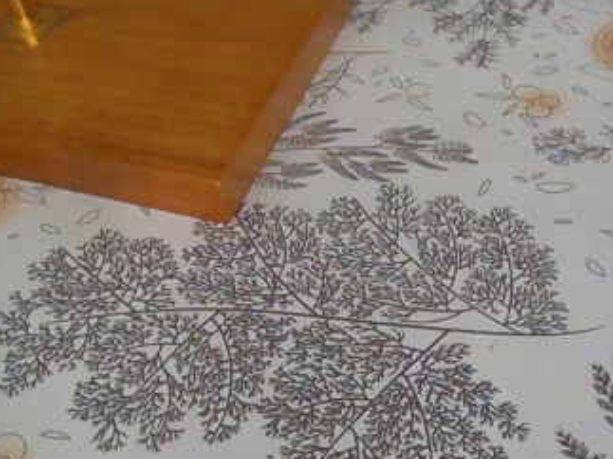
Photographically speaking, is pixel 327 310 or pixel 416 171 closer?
pixel 327 310

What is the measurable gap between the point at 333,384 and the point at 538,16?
175 mm

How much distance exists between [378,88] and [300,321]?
10.2 centimetres

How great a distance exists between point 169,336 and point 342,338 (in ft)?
0.153

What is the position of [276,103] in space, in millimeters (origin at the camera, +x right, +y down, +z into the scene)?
(-10, -40, 239)

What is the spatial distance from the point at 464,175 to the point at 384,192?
0.026m

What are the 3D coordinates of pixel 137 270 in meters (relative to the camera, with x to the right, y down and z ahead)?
(-0.049, 0.012, 0.216)

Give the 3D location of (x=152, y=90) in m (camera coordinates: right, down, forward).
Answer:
(-0.050, -0.045, 0.244)

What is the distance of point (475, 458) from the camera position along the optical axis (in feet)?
0.551

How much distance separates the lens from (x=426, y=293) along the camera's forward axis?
0.660 feet

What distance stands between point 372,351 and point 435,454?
1.25 inches

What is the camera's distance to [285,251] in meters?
0.216

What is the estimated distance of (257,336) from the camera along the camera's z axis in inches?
7.73

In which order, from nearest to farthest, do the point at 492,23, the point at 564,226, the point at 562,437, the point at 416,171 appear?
the point at 562,437 → the point at 564,226 → the point at 416,171 → the point at 492,23

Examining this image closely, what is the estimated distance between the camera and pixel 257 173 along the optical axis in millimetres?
235

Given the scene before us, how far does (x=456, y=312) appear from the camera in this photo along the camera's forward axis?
0.196 m

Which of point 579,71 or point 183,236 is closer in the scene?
point 183,236

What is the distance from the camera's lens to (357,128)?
0.249 meters

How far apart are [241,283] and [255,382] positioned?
3.3cm

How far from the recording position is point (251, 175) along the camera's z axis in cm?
23.0

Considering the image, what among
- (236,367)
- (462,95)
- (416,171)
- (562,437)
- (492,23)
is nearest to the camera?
(562,437)

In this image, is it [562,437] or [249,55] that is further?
[249,55]

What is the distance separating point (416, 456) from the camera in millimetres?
170
